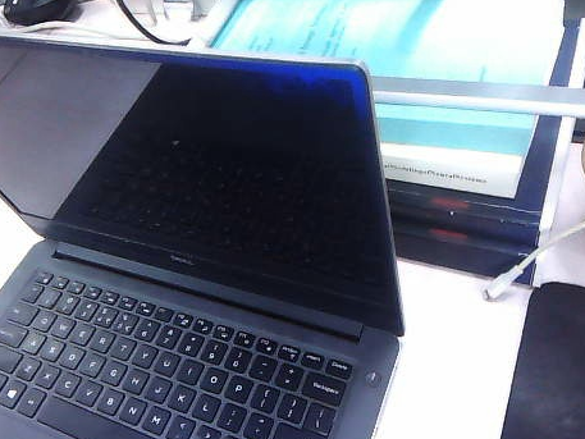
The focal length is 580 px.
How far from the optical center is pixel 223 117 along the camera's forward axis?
26.1 centimetres

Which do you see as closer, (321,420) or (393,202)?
(321,420)

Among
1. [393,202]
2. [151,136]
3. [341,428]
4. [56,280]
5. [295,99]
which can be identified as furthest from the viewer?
[56,280]

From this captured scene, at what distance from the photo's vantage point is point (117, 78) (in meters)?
0.266

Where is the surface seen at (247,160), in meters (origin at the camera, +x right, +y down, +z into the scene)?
(-0.022, -0.029, 0.284)

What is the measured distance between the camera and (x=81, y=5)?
2.510ft

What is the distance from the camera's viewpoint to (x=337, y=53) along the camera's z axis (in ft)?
1.429

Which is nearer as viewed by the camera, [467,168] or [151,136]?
[151,136]

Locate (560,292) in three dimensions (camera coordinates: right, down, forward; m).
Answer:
(0.174, 0.048, 0.388)

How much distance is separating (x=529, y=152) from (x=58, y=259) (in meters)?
0.373

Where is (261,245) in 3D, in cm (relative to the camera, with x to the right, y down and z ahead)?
(-1.9, 1.6, 35.3)

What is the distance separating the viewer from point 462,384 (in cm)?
36.7

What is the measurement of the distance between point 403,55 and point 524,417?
0.249m

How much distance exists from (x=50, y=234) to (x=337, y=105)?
1.109ft

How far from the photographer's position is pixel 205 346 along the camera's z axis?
15.88 inches

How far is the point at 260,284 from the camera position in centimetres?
40.1

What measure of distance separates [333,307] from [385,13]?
0.230 metres

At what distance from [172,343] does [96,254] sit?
113 millimetres

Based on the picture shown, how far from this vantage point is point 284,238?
13.19 inches

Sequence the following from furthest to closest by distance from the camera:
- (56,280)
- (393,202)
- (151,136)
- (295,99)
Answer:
1. (56,280)
2. (393,202)
3. (151,136)
4. (295,99)

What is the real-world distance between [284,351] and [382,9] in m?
0.269

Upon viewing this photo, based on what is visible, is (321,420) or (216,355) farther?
(216,355)

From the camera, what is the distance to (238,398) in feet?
1.226
